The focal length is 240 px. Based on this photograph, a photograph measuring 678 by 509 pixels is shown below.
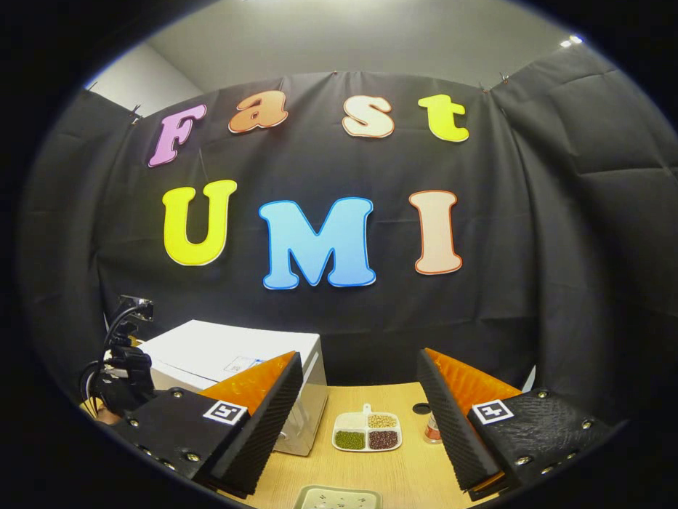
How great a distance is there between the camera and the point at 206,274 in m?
0.64

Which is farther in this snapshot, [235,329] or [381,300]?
[381,300]

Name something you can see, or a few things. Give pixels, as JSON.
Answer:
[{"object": "food tray", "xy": [339, 499]}]

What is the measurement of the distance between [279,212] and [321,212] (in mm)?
123

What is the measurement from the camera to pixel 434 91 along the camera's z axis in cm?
64.3

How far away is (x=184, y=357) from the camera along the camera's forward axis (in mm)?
337

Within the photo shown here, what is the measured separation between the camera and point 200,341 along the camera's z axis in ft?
1.38

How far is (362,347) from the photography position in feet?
2.09

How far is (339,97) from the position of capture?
650mm

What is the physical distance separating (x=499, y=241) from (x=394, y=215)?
351mm

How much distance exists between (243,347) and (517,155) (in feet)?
3.35

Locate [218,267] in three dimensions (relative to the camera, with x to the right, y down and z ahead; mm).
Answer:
(-374, 45, 644)

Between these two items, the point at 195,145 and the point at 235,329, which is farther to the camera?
the point at 195,145

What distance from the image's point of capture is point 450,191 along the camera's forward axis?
633mm

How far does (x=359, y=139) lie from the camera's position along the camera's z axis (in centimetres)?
64.5

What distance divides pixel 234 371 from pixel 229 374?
15 mm

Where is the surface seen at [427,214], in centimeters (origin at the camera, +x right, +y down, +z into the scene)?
(25.9, -13.4, 63.5)
